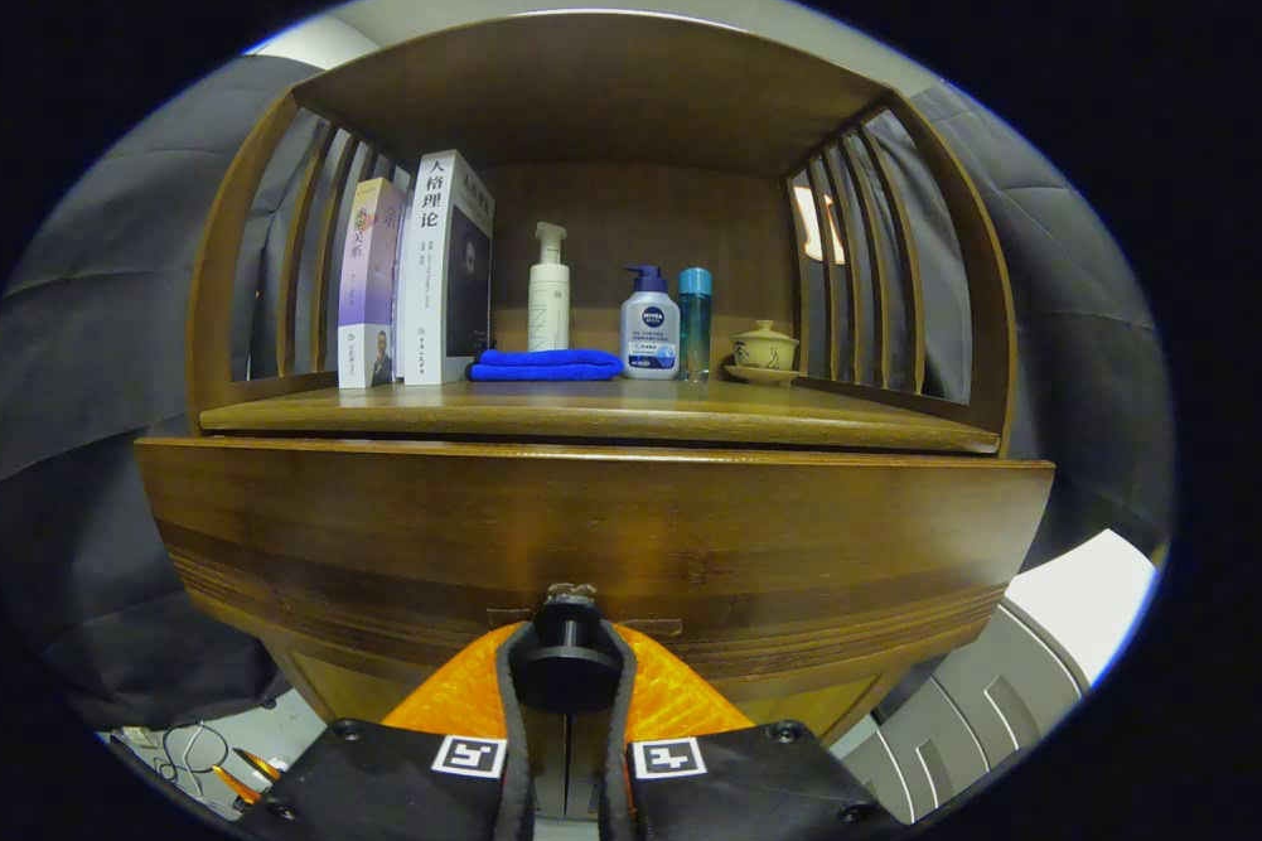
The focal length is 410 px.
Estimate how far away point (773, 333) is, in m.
0.40
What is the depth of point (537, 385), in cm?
30.2
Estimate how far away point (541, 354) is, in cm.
35.4
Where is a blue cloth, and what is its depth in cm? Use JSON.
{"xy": [575, 365], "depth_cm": 35.3}
